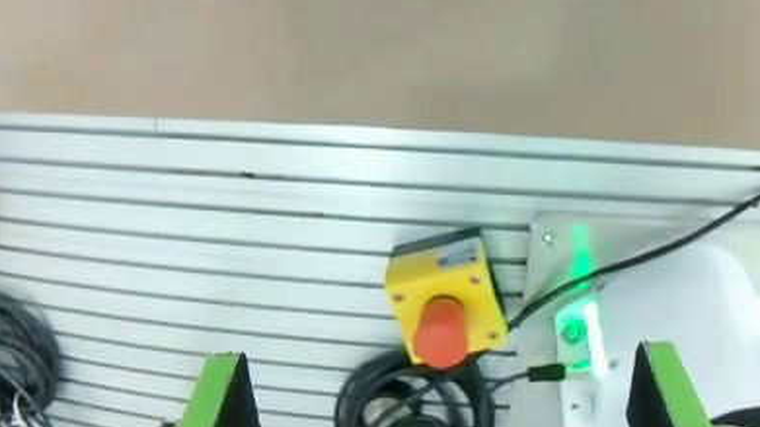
In reality, the red button @ (x=443, y=318) is 0.03 m wide.
In camera coordinates, the red button @ (x=443, y=318) has a depth of 0.47 m.
